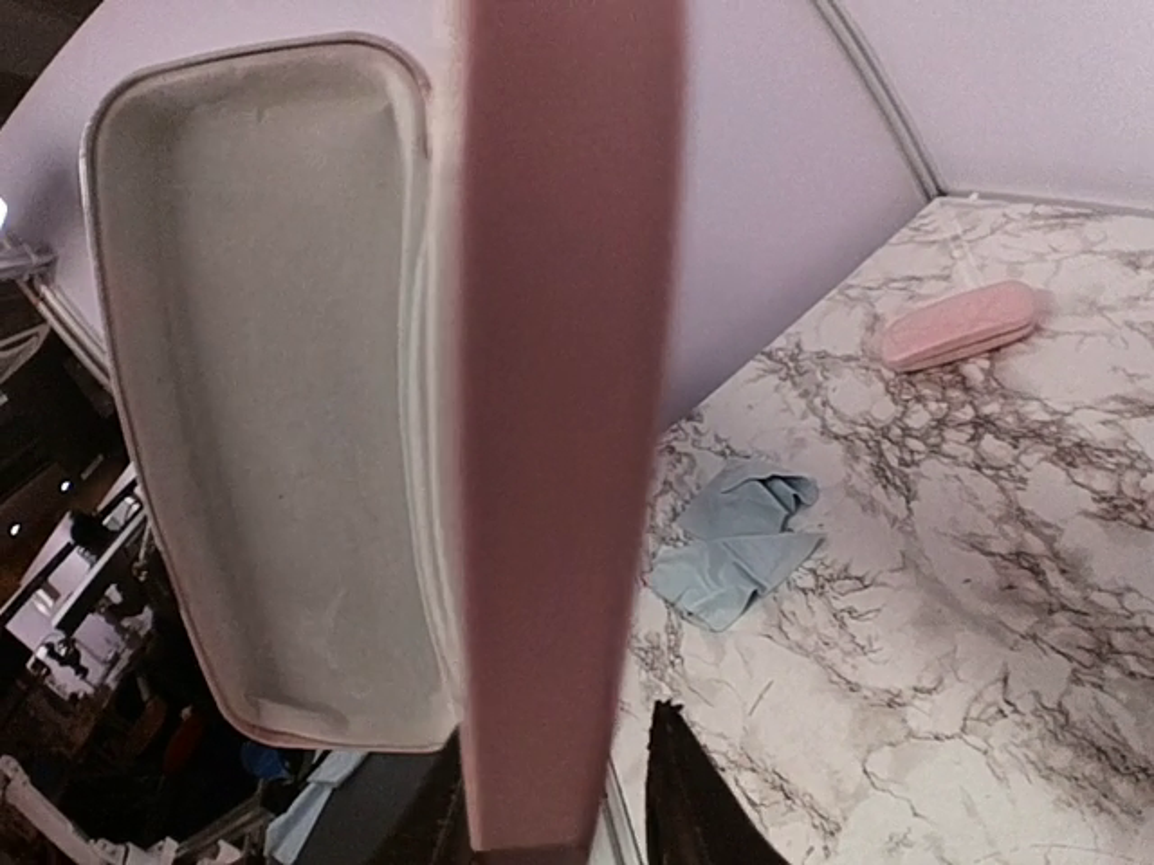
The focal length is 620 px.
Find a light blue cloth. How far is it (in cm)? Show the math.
Position in the image: (743, 554)
Opposite edges: (673, 605), (801, 477)
Span in the image = sqrt((801 - 673)^2 + (605 - 477)^2) = 181 px
True span ≈ 16.0 cm
Depth = focal length * true span / span in the image = 620 * 16.0 / 181 = 54.8 cm
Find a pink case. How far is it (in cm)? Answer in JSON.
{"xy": [983, 319], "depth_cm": 44.6}
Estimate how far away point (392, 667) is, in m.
0.145
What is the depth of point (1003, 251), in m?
0.535
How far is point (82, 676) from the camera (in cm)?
255.2
